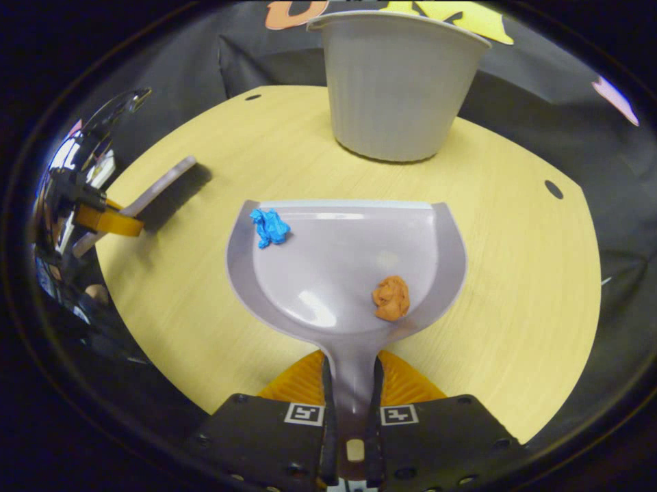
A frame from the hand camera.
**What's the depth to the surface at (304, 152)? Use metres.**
0.302 metres

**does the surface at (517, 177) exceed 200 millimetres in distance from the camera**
yes

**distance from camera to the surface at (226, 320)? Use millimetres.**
193 millimetres

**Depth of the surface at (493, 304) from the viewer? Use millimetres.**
177 millimetres

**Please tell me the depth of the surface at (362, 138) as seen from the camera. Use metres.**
0.240 metres

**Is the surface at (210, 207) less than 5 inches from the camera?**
no

